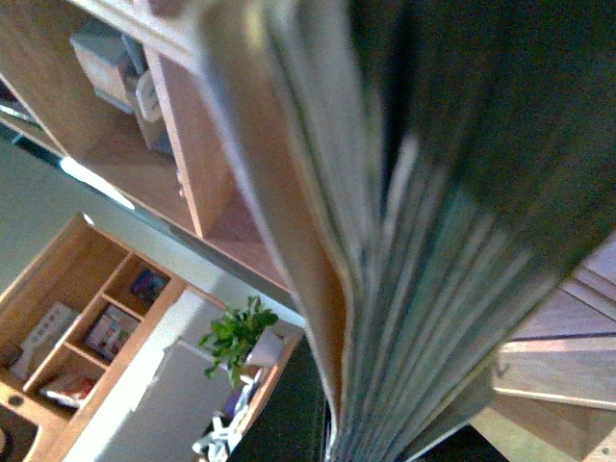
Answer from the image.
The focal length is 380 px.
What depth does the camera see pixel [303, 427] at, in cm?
~6.2 cm.
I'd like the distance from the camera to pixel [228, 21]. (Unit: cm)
~8.2 cm.
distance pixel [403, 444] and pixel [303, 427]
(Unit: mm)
~18 mm.
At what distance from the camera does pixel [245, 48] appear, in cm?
~8.1 cm.
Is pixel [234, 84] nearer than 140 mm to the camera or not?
Yes.
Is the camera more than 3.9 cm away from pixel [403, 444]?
Yes.
